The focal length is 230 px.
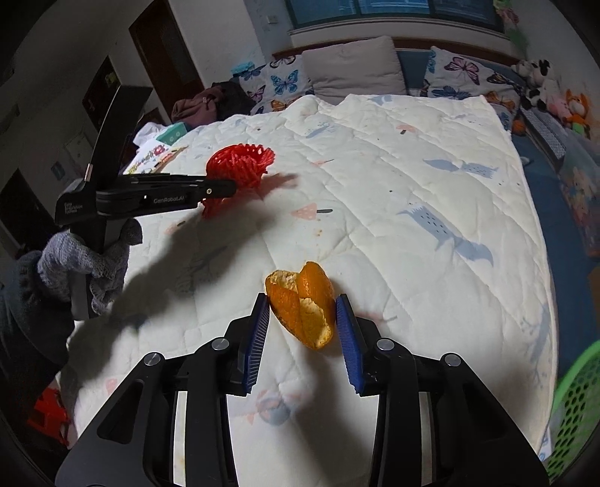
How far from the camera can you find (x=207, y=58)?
1492mm

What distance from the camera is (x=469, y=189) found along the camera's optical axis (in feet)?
0.594

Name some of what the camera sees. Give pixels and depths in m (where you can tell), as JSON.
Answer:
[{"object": "orange peel", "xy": [302, 307], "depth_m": 0.114}, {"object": "quilt", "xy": [413, 180], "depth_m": 0.209}, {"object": "green perforated basket", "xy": [574, 408]}]

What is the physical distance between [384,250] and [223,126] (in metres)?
0.522

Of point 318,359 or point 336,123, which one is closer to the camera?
point 318,359

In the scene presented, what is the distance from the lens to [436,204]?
181 mm

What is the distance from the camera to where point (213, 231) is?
0.237m

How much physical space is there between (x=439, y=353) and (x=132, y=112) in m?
0.259

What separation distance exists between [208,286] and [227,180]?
0.105 metres

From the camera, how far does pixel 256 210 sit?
238mm

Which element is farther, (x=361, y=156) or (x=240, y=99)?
(x=240, y=99)

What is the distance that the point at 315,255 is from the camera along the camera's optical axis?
0.596 ft

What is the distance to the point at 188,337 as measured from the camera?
0.525 ft

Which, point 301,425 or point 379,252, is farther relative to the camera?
point 379,252

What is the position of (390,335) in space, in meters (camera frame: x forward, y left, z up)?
(0.127, -0.055, -0.058)

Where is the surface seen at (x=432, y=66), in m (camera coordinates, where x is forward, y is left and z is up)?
(0.850, -0.729, 0.979)

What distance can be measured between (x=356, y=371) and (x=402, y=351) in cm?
1.8

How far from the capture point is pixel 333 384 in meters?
0.117
